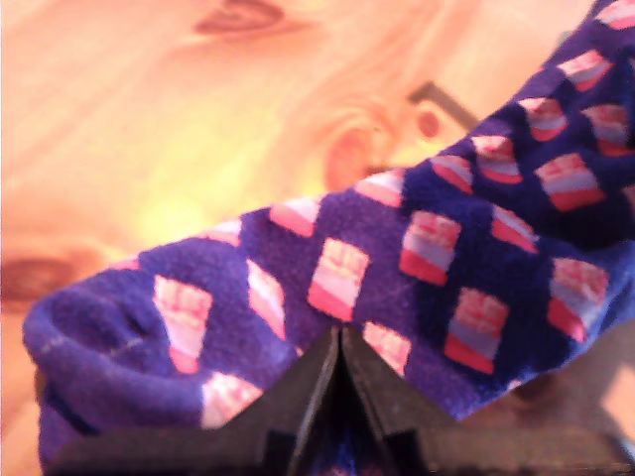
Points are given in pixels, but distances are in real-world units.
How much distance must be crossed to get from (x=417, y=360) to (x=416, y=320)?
1.1cm

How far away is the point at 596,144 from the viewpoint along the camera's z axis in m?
0.15

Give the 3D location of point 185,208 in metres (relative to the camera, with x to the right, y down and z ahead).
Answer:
(-0.047, -0.012, 0.146)

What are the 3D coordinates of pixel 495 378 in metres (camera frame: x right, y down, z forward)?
(0.046, 0.036, 0.124)

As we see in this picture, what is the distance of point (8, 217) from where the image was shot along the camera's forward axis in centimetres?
13.3

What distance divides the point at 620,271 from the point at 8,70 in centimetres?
20.5

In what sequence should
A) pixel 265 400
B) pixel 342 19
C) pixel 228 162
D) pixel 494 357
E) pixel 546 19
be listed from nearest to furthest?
pixel 265 400
pixel 494 357
pixel 228 162
pixel 342 19
pixel 546 19

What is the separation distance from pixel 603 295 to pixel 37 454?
153 mm

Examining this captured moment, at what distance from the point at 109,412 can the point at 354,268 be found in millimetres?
72

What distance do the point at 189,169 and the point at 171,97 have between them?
0.03 metres

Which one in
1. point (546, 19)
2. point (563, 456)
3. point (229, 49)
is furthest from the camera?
point (546, 19)

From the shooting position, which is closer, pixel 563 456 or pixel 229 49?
pixel 563 456

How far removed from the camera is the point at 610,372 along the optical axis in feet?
0.51

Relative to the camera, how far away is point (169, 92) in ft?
0.54

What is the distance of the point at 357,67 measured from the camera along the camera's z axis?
0.19 metres

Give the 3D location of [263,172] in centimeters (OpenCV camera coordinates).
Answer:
(-2.3, -2.7, 15.9)

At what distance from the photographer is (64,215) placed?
0.14 meters

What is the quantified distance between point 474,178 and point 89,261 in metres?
0.12

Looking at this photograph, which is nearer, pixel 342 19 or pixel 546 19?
pixel 342 19

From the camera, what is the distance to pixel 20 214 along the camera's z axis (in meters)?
0.13

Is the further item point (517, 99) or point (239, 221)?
point (517, 99)

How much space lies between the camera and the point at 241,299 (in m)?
0.12

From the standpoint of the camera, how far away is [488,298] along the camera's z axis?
0.13 m
